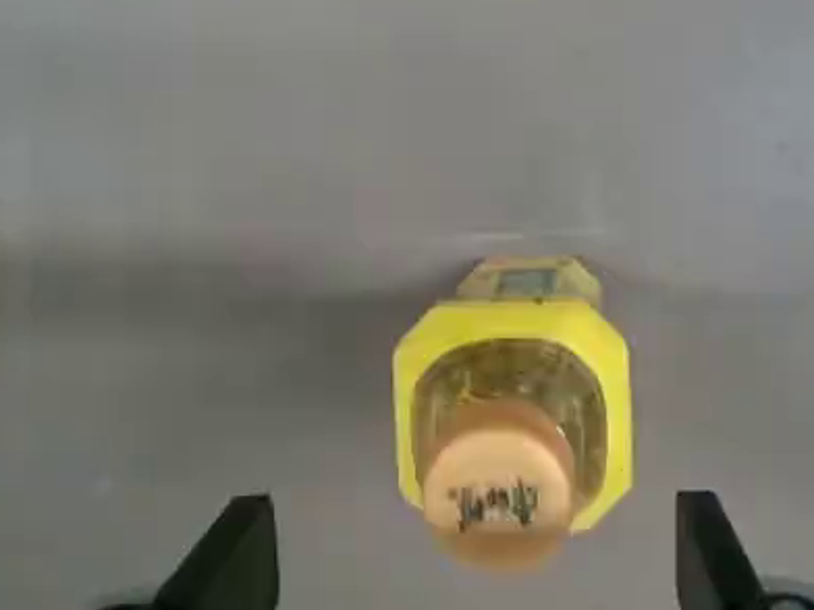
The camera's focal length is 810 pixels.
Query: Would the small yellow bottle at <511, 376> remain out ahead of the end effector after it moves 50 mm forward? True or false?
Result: false
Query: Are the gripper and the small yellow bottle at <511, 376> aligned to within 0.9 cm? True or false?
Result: false
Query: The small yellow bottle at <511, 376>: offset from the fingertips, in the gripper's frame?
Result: right by 5 mm; up by 20 mm; forward by 19 mm
